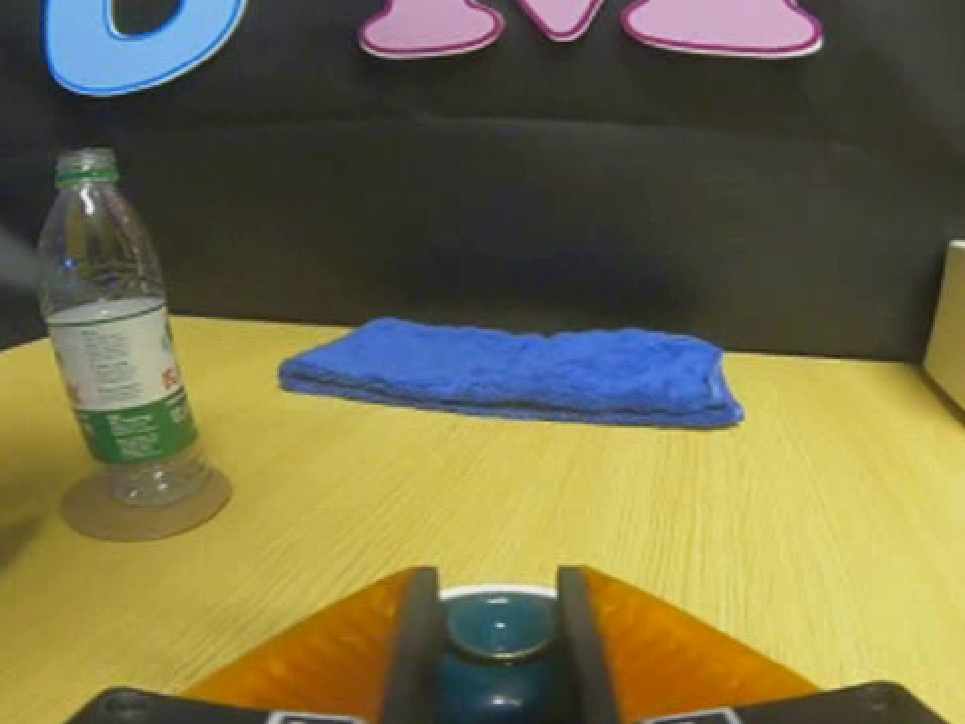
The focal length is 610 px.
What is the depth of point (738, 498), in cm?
30.3
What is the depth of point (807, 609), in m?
0.208
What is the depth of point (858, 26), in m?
0.324
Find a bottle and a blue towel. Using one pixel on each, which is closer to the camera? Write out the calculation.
Bottle: at (100, 286), depth ≈ 22.4 cm
Blue towel: at (637, 379), depth ≈ 43.2 cm
Depths: 22.4 < 43.2
Answer: bottle
